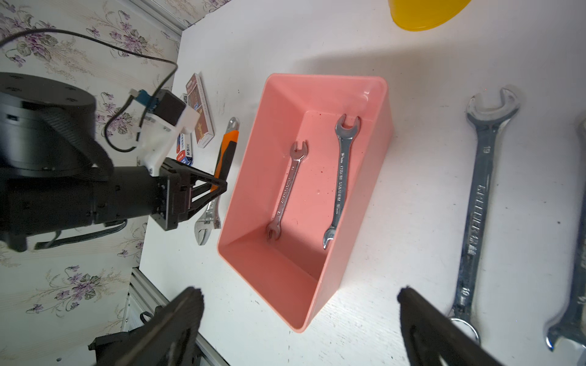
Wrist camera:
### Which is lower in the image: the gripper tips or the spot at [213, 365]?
the spot at [213, 365]

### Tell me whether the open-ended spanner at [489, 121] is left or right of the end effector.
right

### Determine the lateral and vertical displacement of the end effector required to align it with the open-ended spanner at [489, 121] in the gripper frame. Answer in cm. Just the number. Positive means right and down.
[18.4, -4.9]

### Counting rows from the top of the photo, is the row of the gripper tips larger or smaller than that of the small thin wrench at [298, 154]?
larger

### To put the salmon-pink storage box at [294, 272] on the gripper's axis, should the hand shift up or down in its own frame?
down

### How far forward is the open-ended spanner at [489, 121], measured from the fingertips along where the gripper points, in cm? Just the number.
13.7

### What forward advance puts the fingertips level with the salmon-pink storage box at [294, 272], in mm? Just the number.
141

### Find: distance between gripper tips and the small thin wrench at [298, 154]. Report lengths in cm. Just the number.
24.2

